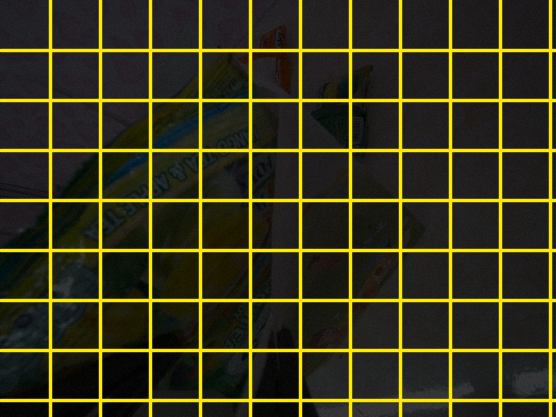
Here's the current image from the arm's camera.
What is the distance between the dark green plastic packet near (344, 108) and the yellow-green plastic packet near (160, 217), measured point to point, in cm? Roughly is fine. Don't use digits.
thirty-one centimetres
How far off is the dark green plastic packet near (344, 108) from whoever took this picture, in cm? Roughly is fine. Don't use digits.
thirty-two centimetres
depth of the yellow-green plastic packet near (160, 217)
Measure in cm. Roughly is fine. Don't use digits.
eight centimetres
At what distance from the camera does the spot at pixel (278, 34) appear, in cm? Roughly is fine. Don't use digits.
forty-four centimetres
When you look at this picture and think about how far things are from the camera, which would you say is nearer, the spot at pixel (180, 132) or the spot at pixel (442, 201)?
the spot at pixel (180, 132)
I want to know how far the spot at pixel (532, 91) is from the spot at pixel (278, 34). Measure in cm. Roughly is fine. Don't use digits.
thirty-eight centimetres
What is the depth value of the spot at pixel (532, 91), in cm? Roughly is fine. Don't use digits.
twenty-five centimetres
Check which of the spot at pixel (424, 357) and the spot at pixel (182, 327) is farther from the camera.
the spot at pixel (424, 357)
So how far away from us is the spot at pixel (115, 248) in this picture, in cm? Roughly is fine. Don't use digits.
seven centimetres
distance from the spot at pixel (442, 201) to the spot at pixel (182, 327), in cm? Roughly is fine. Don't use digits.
thirty centimetres
